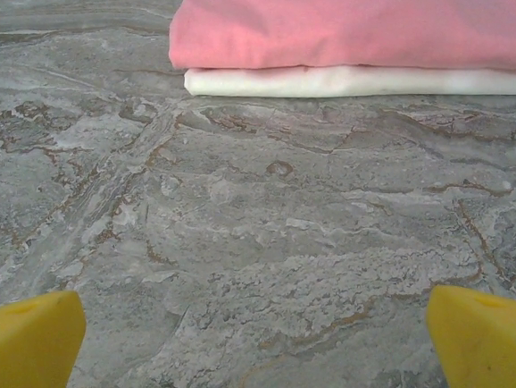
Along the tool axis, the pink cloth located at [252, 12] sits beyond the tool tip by 179 millimeters.
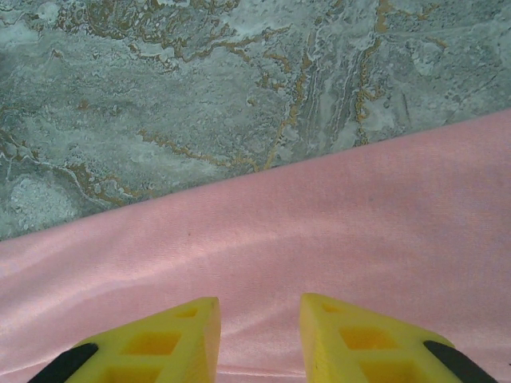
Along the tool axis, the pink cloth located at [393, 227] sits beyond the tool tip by 36 millimeters.
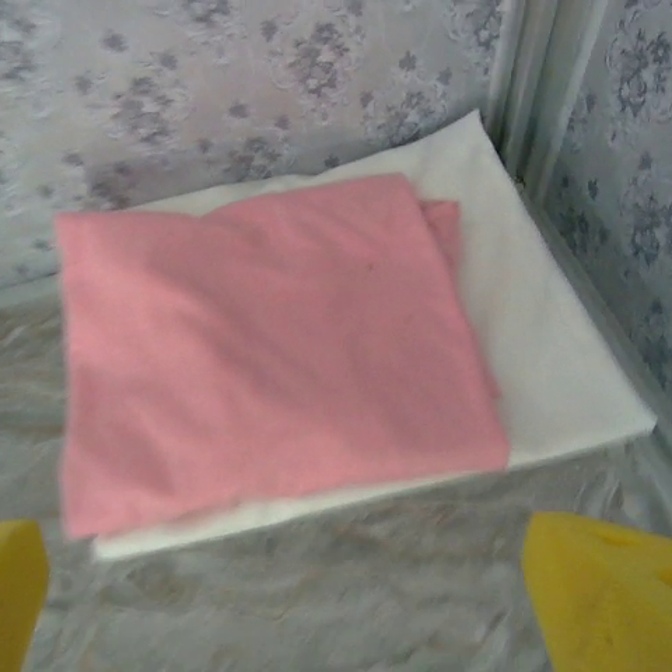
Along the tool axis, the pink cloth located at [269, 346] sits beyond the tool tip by 198 millimeters.
